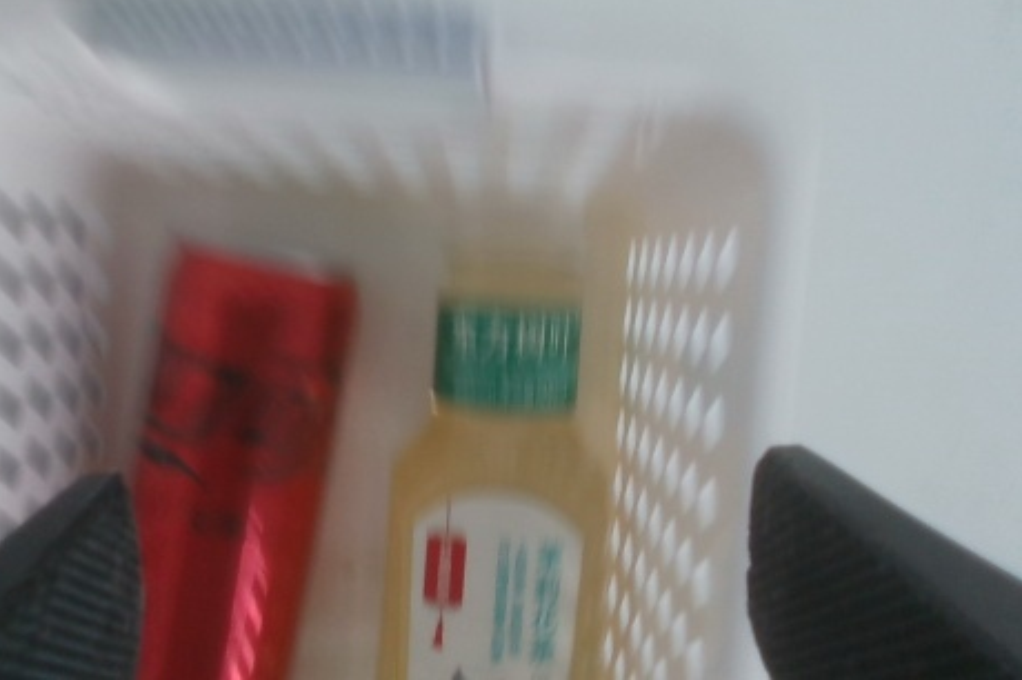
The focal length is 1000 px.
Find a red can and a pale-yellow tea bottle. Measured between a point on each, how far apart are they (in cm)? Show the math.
Red can: pixel (232, 461), depth ≈ 26.2 cm
Pale-yellow tea bottle: pixel (501, 514), depth ≈ 24.8 cm
Offset in the image plane ≈ 7.0 cm
Depth offset = 26.2 - 24.8 = 1.4 cm
Straight-line distance = sqrt(offset in the image plane^2 + depth offset^2) = sqrt(7.0^2 + 1.4^2) = 7.1 cm
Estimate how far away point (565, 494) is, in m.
0.248
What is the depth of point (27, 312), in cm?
25.9
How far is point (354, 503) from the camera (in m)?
0.302
